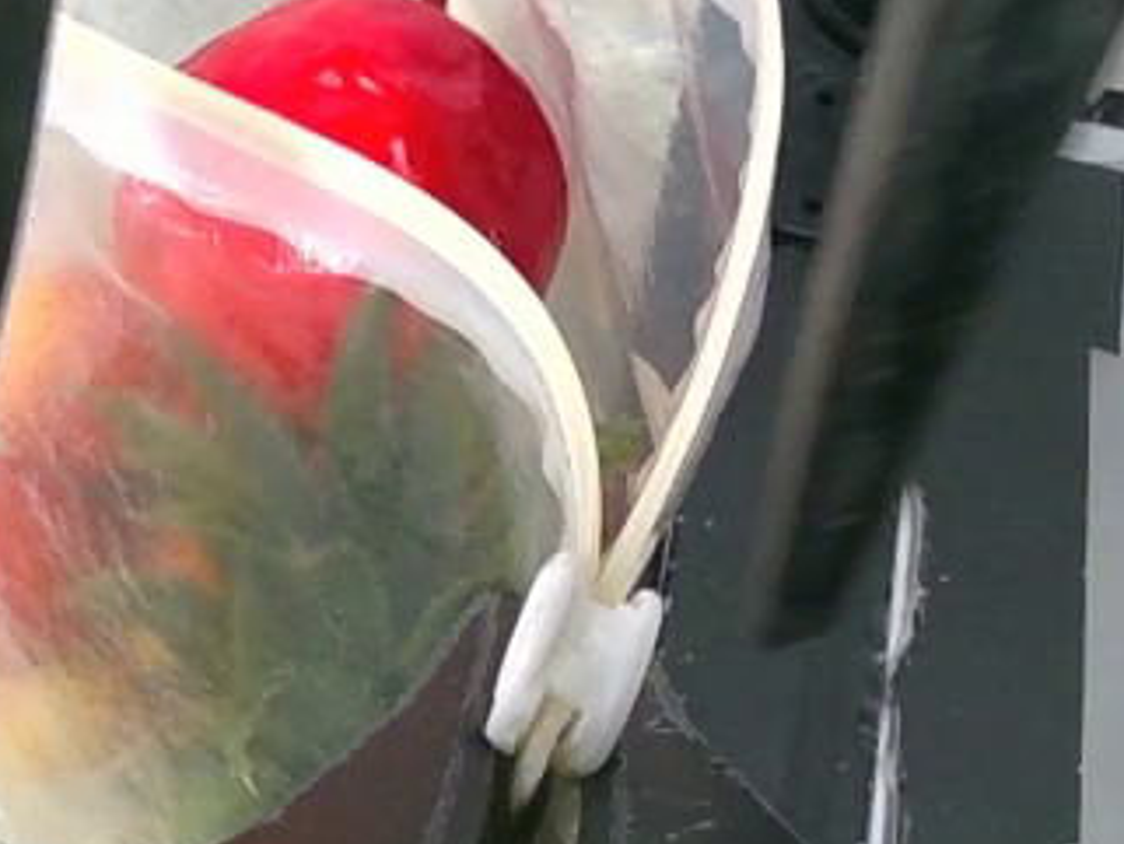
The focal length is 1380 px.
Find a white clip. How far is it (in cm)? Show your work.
Location: (576, 653)
Edge pixels: (504, 658), (628, 708)
Size in the image = √((628 − 504)² + (708 − 658)²) = 134 px
Real size ≈ 1.1 cm
Distance from the camera = focal length × real size ÷ size in the image = 1380 × 1.1 ÷ 134 = 11.3 cm
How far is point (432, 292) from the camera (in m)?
0.14
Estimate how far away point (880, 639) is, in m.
0.37
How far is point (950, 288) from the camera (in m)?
0.07
